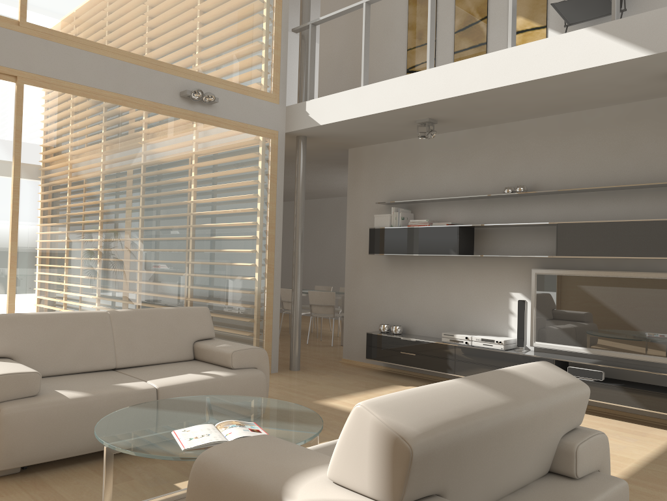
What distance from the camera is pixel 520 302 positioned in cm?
550

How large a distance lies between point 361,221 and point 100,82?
3.37m

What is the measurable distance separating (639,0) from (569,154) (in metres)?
1.39

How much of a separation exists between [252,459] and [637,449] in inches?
128

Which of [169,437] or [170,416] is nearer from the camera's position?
[169,437]

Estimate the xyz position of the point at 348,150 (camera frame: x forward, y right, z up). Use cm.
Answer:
(735, 19, 127)

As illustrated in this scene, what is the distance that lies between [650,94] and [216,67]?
158 inches

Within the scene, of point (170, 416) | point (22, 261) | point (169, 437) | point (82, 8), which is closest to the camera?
point (169, 437)

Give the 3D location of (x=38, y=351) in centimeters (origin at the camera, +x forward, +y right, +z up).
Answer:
(384, -196, -67)

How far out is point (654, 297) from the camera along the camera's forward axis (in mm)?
4730

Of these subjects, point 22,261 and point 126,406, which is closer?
point 126,406

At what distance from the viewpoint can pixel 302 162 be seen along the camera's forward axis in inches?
262

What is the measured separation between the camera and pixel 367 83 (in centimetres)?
583

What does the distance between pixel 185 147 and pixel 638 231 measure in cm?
411

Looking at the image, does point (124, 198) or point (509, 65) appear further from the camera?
point (124, 198)

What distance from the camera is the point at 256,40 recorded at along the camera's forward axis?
246 inches

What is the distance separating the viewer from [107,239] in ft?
16.7

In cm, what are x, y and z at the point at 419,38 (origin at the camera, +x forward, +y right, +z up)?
(662, 98, 243)

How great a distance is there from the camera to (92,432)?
3.42 m

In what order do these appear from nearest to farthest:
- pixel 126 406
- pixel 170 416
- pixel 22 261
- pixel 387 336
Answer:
pixel 170 416 < pixel 126 406 < pixel 22 261 < pixel 387 336

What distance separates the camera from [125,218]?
5.21 metres

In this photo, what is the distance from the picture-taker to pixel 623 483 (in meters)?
2.30

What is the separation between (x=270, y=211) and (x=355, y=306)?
1.68 metres
